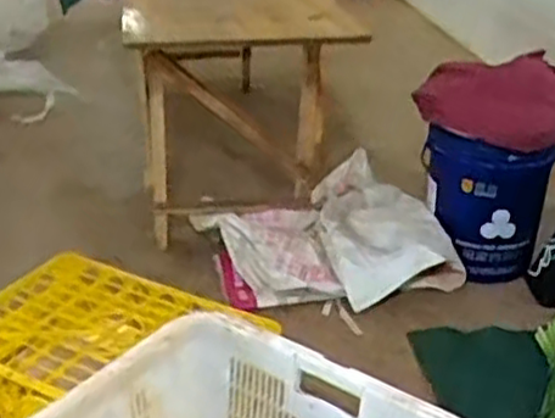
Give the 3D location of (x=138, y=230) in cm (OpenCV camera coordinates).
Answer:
(-32.9, 5.2, 193.0)

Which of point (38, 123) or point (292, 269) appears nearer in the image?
point (292, 269)

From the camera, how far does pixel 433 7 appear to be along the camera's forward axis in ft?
7.657

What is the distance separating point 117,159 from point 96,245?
36.4 cm

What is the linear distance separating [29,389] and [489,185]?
87.5 cm

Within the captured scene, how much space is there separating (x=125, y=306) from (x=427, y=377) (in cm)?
56.4

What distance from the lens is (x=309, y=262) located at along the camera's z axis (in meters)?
1.641

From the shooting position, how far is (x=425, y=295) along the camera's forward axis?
1.630m

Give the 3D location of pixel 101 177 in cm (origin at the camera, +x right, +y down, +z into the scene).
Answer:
(-47.5, -8.5, 221.5)

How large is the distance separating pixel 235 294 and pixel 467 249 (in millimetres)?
478

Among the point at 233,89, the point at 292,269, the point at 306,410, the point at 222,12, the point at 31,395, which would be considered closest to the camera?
the point at 306,410

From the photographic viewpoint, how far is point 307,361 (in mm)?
1005

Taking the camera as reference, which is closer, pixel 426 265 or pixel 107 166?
pixel 426 265

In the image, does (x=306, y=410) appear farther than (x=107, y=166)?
No

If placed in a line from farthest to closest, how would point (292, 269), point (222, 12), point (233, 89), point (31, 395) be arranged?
1. point (233, 89)
2. point (292, 269)
3. point (222, 12)
4. point (31, 395)

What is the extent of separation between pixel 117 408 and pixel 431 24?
1.772 meters

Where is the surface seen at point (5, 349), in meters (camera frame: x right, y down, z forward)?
(-0.433, 0.223, 1.310)

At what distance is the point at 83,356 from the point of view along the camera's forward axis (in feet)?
4.097

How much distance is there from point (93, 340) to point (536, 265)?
2.963ft

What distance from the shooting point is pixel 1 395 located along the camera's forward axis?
1253 mm

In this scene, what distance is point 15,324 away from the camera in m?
1.338

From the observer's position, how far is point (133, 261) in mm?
1867

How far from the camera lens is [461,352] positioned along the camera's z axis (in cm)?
149.7
